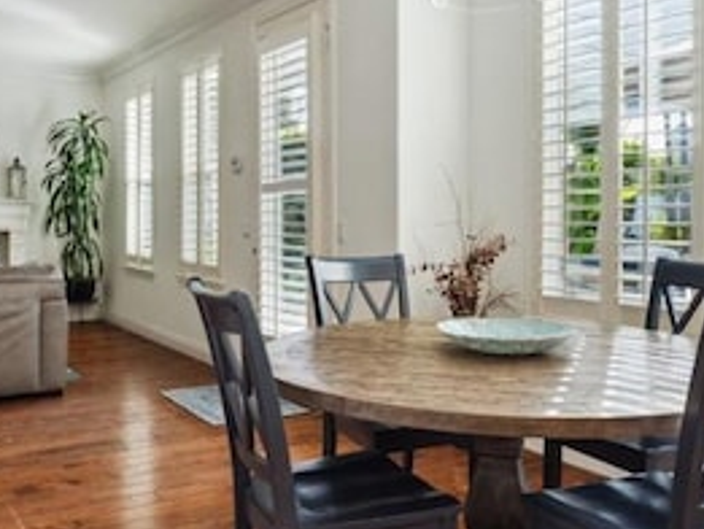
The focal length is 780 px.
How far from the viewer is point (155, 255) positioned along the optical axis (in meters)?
6.66

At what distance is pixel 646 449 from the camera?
218cm

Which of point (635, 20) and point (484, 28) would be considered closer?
point (635, 20)

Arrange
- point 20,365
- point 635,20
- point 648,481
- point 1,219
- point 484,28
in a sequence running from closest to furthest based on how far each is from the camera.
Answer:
point 648,481 < point 635,20 < point 484,28 < point 20,365 < point 1,219

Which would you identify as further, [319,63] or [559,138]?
[319,63]

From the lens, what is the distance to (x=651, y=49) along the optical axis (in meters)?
3.01

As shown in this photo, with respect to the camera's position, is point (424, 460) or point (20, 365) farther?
point (20, 365)

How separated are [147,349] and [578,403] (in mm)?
5115

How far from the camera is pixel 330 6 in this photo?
4166mm

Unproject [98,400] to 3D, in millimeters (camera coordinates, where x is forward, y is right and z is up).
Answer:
(4524, -1474, -777)

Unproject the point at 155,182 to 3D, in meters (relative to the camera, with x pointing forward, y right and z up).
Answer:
(6.64, -1.70, 0.72)

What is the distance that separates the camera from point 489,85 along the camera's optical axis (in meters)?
3.73

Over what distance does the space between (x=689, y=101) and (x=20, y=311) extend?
3589 millimetres

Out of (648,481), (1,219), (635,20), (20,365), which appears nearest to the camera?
(648,481)

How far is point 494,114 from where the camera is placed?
3703 mm

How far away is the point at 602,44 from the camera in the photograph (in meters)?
3.19

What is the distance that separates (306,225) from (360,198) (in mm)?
573

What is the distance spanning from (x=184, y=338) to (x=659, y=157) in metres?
4.01

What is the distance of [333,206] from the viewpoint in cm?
424

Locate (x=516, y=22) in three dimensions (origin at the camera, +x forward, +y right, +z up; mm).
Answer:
(3575, 758, 1126)

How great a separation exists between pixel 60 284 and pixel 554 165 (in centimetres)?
285

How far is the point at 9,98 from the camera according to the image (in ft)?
24.3

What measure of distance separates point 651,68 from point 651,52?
2.5 inches
